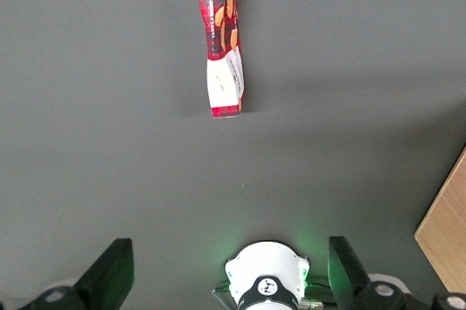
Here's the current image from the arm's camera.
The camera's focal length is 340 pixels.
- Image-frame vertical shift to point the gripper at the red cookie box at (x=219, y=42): up
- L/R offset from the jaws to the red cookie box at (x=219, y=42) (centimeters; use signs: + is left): +3.3
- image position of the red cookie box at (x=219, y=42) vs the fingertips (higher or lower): higher
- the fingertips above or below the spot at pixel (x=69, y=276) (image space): above
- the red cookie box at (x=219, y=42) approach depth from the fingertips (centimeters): 32.4
